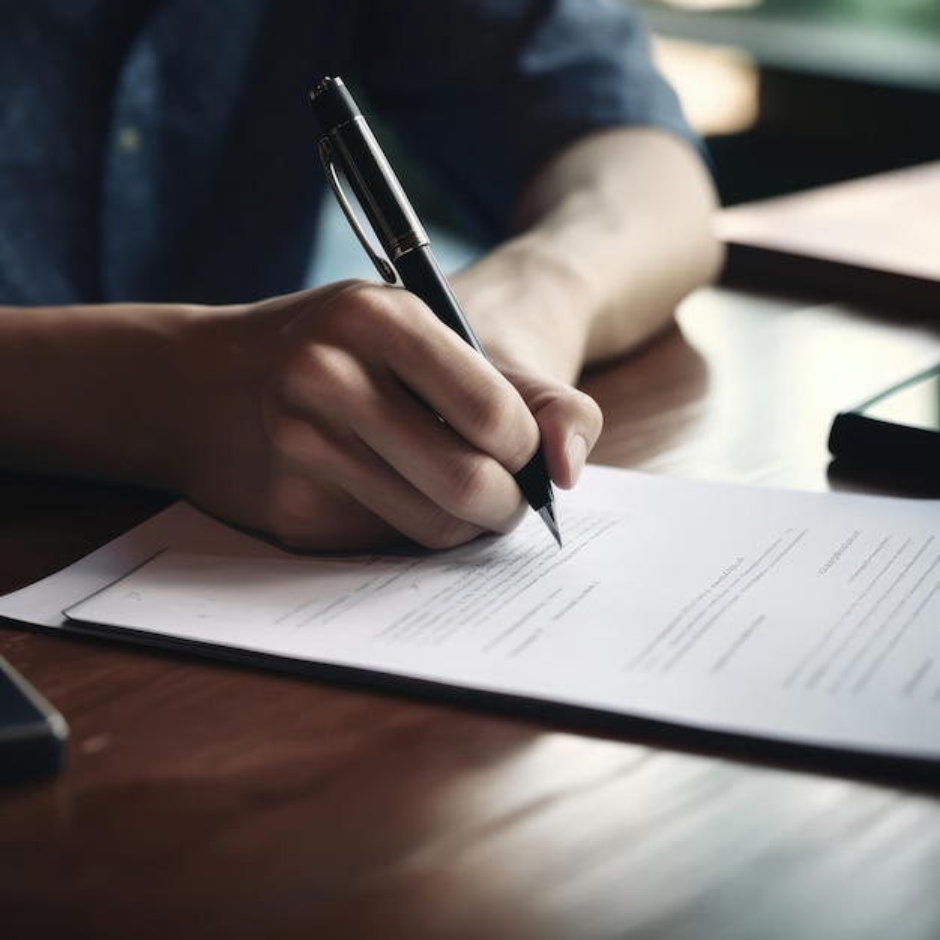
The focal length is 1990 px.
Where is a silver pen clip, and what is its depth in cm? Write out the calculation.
Position in the image: (352, 213)
Edge pixels: (320, 140), (389, 283)
Apparent size = sqrt((389 - 320)**2 + (283 - 140)**2) = 159 px
True size ~ 4.0 cm
Distance from the camera = focal length * true size / apparent size = 1990 * 4.0 / 159 = 50.1 cm
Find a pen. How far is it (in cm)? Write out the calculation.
Position in the image: (404, 244)
Edge pixels: (319, 86), (557, 541)
Apparent size = sqrt((557 - 319)**2 + (541 - 86)**2) = 513 px
True size ~ 13.0 cm
Distance from the camera = focal length * true size / apparent size = 1990 * 13.0 / 513 = 50.4 cm
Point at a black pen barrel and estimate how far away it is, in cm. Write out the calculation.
Position in the image: (455, 319)
Edge pixels: (413, 250), (548, 502)
Apparent size = sqrt((548 - 413)**2 + (502 - 250)**2) = 286 px
True size ~ 7.2 cm
Distance from the camera = focal length * true size / apparent size = 1990 * 7.2 / 286 = 50.1 cm
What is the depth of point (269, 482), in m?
0.49
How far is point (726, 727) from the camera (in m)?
0.40
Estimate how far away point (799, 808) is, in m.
0.38
